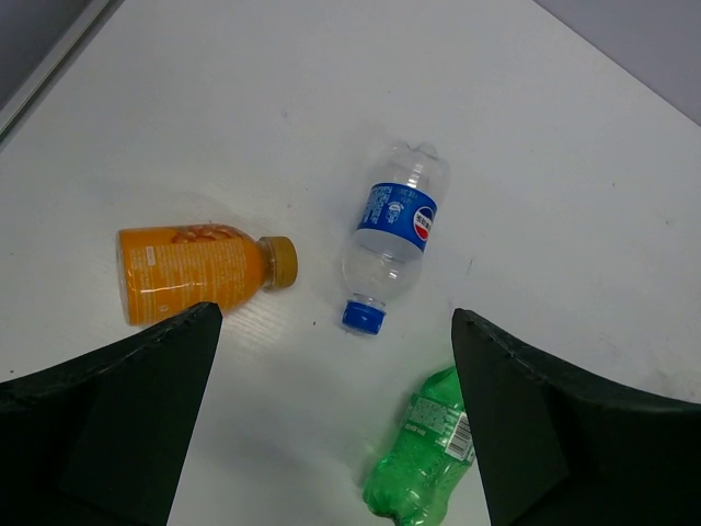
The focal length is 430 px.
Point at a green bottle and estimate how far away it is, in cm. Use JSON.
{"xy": [410, 487], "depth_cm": 30.5}
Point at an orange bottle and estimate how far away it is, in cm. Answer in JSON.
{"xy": [173, 267], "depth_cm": 26.0}
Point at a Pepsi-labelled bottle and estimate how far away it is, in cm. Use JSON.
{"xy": [386, 249], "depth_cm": 32.5}
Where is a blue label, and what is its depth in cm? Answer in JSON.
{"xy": [400, 210], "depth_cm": 32.3}
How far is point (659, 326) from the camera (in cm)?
45.2
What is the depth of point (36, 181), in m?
0.307
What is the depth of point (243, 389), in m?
0.326
